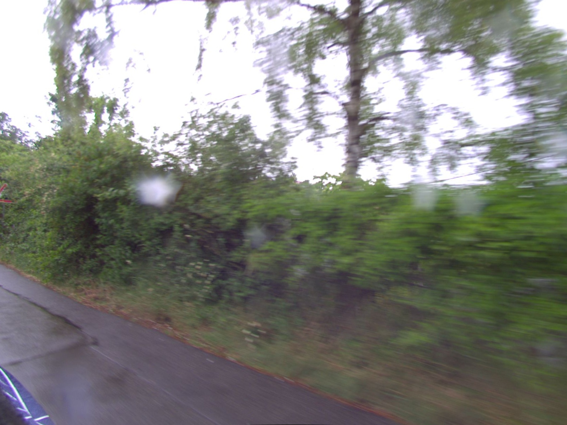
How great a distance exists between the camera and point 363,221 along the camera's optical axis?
334 centimetres

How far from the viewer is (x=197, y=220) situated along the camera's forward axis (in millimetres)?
5427

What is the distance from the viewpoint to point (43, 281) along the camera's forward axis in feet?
28.3

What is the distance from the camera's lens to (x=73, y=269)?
812 centimetres

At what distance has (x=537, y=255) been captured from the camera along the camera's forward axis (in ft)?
7.38

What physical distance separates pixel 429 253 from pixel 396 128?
2516mm

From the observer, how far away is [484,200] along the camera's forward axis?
251 cm

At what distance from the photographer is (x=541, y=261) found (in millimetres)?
2298

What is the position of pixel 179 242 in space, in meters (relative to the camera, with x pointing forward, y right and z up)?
(6.28, -1.84, -0.51)

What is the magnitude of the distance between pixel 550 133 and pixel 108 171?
21.1 ft

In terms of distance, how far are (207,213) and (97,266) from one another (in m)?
3.63

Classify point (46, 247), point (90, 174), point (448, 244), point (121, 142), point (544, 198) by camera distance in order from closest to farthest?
point (544, 198), point (448, 244), point (90, 174), point (121, 142), point (46, 247)

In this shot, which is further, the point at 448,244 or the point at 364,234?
the point at 364,234

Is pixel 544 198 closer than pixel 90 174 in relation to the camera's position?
Yes

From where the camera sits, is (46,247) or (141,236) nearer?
(141,236)

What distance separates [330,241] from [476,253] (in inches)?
52.9

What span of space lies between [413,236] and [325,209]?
0.98 metres

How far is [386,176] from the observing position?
334 cm

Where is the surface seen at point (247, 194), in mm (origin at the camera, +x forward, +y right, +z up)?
(4778, -483, 240)

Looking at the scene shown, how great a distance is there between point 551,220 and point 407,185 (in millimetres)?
1161

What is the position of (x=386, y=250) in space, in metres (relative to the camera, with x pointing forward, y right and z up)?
(3.10, 0.91, -0.33)

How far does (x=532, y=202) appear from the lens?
2.37 metres

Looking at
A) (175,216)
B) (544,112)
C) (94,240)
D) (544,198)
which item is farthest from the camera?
(94,240)
